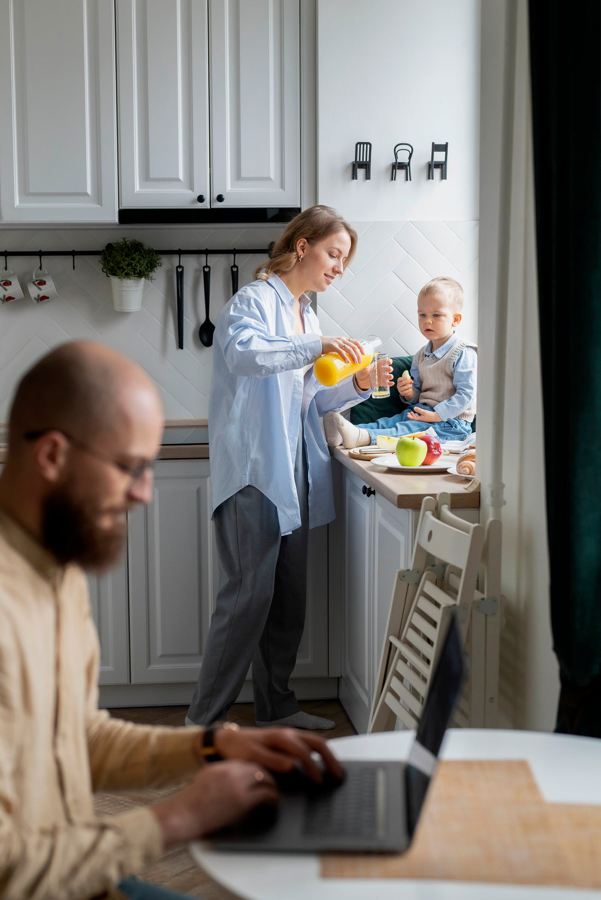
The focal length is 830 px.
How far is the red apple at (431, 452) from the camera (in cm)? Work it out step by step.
Opposite edges: (427, 434), (427, 465)
Physical span: about 8.6 cm
Span in the image = 465 - 434 = 31 px
Distance from the camera = focal length * physical span / span in the image = 830 * 8.6 / 31 = 230.3 cm
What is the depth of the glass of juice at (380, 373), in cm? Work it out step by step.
Opposite edges: (378, 353), (379, 398)
Physical span: about 13.7 cm
Span in the image = sqrt((379 - 378)^2 + (398 - 353)^2) = 45 px
Distance from the camera = focal length * physical span / span in the image = 830 * 13.7 / 45 = 252.7 cm
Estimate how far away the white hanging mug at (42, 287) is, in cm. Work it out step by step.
Opposite edges: (36, 268), (48, 300)
Physical span: about 13.1 cm
Span in the image = sqrt((48 - 36)^2 + (300 - 268)^2) = 34 px
Distance from the camera = focal length * physical span / span in the image = 830 * 13.1 / 34 = 319.8 cm
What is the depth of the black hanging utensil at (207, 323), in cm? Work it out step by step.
Opposite edges: (208, 254), (203, 345)
Physical span: about 36.8 cm
Span in the image = sqrt((208 - 203)^2 + (345 - 254)^2) = 91 px
Distance from the camera = focal length * physical span / span in the image = 830 * 36.8 / 91 = 335.6 cm
